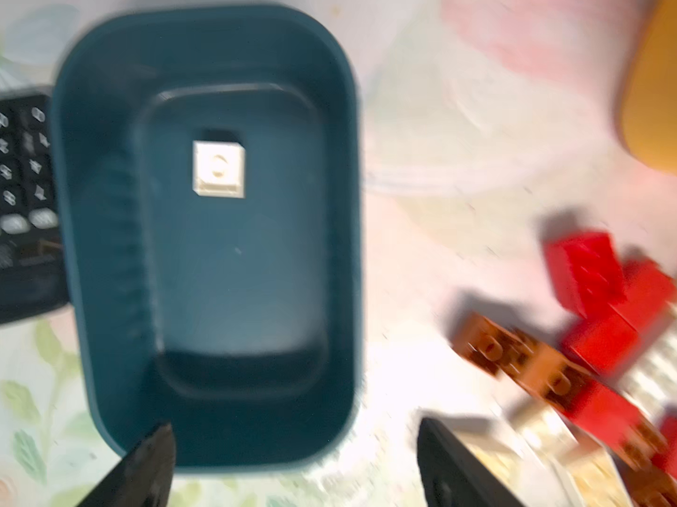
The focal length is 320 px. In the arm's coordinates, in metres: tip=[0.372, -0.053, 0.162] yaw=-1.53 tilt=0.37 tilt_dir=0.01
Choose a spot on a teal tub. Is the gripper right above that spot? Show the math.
Teal tub: at (90, 196)
Going straight down, the gripper lands at: (294, 294)
Offset right in the image ≈ -0.121 m
Offset up in the image ≈ 0.067 m
Image right, in the arm's axes = (cos(yaw), sin(yaw)) = (cos(-1.53), sin(-1.53)) = (0.041, -0.999)
Image up, in the arm's axes = (-sin(yaw), cos(yaw)) = (0.999, 0.041)
Move = offset right · image right + offset up · image up = -0.121 · (0.041, -0.999) + 0.067 · (0.999, 0.041) = (0.062, 0.124) m
Target = tip + move = (0.372, -0.053) + (0.062, 0.124) = (0.434, 0.071) m
Length of the move = √(0.062² + 0.124²) = 0.139 m
Lined up (within 0.02 m)? 0.139 ≥ 0.02, so no
